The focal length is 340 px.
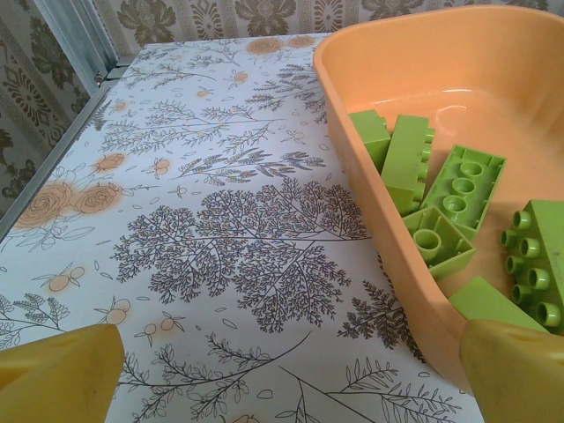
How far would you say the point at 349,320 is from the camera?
0.172 m

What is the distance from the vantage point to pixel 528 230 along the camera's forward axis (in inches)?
6.44

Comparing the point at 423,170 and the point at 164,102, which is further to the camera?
the point at 164,102

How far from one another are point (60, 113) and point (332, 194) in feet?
1.122

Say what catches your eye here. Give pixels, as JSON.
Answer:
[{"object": "orange bowl", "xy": [370, 203]}]

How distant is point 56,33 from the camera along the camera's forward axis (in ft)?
1.224

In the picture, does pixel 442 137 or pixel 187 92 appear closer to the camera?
pixel 442 137

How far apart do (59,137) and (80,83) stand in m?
0.081

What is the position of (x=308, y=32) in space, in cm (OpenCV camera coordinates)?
(2.8, -21.2, 40.3)

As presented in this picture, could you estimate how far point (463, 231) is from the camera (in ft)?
0.590

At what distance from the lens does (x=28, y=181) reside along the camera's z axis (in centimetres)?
33.9

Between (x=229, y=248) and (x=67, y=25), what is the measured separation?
35.1cm

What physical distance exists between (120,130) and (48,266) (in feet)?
0.447

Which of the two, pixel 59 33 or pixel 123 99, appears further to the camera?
pixel 59 33

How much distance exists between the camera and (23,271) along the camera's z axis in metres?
0.210

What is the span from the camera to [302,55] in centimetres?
35.5

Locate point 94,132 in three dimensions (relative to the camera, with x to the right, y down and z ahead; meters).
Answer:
(-0.167, -0.070, 0.300)

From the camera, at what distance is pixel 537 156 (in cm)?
22.8
